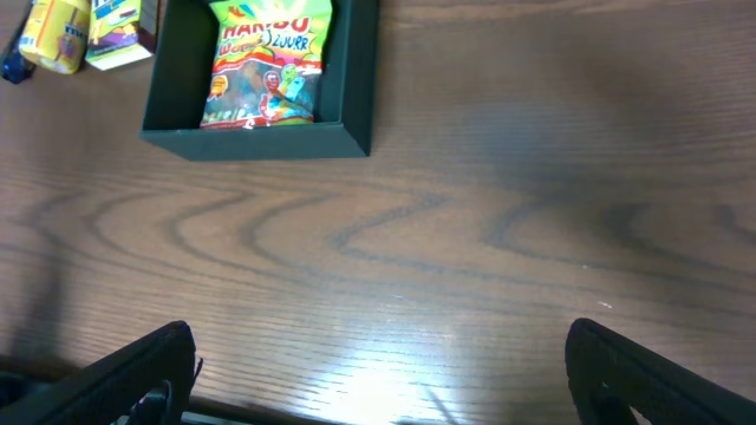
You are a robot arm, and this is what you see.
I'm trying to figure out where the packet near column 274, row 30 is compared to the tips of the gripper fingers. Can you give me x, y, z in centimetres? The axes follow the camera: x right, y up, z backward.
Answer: -10.5, 22.4, -30.5
